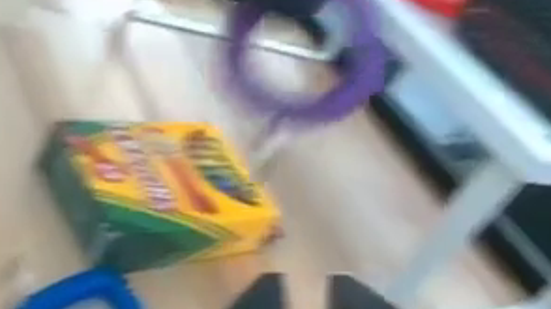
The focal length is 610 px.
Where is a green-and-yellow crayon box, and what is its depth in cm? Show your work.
Pixel: (156, 188)
Endpoints: (53, 196), (272, 196)
Span in the image = 272 - 53 = 219 px
Actual span ~ 10.8 cm
Distance from the camera = focal length * actual span / span in the image = 610 * 10.8 / 219 = 30.1 cm
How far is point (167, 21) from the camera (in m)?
0.480
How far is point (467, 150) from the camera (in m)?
0.534
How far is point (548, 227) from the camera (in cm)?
46.4
